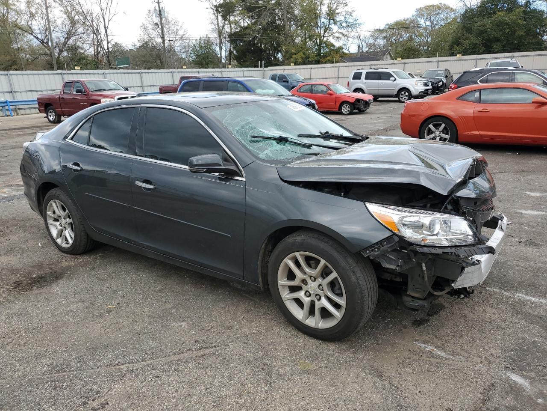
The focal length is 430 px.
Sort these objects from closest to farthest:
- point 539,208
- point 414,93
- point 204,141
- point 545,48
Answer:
point 204,141 → point 539,208 → point 414,93 → point 545,48

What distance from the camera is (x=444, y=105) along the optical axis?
9.23 metres

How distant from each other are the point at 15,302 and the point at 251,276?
6.78 feet

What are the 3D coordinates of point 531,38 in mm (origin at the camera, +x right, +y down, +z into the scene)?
(25521, -16472, 42438)

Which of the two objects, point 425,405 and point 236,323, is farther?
point 236,323

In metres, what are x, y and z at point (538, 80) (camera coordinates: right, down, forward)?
(8.85, -4.18, 14.34)

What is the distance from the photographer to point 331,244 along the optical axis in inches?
106

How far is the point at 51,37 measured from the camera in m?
34.8

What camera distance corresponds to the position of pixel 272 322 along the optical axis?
10.4ft

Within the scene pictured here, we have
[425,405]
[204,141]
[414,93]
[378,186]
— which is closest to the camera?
[425,405]

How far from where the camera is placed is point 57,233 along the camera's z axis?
14.9 feet

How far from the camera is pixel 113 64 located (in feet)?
183

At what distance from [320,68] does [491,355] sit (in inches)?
1466

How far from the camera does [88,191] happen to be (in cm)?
403

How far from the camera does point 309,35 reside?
2095 inches

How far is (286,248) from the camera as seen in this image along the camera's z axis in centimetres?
285

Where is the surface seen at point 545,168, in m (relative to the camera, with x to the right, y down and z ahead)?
(4.90, -0.66, 7.71)

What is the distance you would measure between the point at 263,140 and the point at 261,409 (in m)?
1.94

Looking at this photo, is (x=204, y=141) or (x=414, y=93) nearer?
(x=204, y=141)

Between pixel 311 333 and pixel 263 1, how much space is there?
56.2 meters

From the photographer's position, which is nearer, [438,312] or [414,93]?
[438,312]

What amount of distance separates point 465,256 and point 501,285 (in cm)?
135

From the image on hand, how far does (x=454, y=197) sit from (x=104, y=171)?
115 inches
